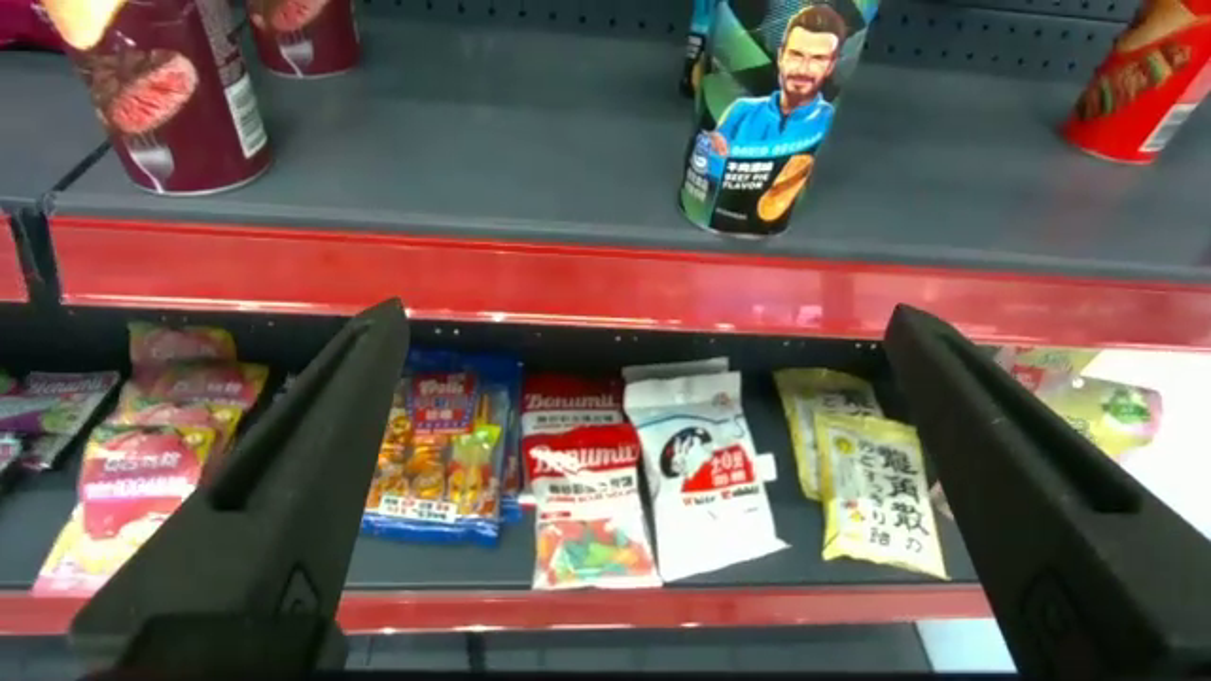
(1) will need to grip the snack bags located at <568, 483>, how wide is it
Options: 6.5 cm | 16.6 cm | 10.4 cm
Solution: 10.4 cm
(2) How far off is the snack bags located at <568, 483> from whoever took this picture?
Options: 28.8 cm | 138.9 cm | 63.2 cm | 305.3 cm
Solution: 63.2 cm
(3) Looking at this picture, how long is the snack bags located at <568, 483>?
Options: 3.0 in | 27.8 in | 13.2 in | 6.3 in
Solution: 6.3 in
